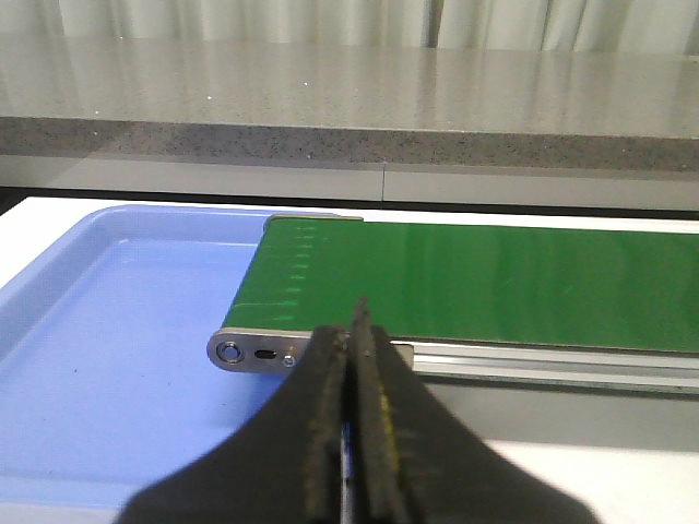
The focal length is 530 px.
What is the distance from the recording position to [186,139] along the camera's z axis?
58.8 centimetres

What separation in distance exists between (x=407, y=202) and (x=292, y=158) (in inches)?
5.64

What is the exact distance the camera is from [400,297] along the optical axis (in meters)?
0.338

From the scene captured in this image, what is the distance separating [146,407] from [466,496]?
319 millimetres

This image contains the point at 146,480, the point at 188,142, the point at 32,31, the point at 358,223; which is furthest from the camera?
the point at 32,31

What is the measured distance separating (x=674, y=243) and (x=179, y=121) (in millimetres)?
482

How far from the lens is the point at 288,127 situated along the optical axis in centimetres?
57.8

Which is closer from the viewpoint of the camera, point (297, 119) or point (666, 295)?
point (666, 295)

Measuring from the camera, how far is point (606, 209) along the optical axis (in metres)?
0.614

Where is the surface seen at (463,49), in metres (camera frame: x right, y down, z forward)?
(0.229, -0.381, 1.089)

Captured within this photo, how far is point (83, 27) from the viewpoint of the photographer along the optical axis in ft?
3.537

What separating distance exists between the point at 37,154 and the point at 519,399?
0.561 m

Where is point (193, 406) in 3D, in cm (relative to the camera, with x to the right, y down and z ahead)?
(-9.8, 10.6, 33.9)

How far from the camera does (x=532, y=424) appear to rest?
1.105ft

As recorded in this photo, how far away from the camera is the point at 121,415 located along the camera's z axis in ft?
1.086

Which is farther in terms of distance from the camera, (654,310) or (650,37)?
(650,37)

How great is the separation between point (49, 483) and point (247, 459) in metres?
0.250

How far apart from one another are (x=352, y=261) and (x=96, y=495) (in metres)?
0.202

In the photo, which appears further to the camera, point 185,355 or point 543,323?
point 185,355

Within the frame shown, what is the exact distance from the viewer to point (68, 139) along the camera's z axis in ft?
1.948

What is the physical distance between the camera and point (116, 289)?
1.496 feet

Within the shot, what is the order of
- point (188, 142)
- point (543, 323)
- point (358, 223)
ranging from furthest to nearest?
point (188, 142), point (358, 223), point (543, 323)

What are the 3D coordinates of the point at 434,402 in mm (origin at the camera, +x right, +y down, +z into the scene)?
(13, 26, 85)
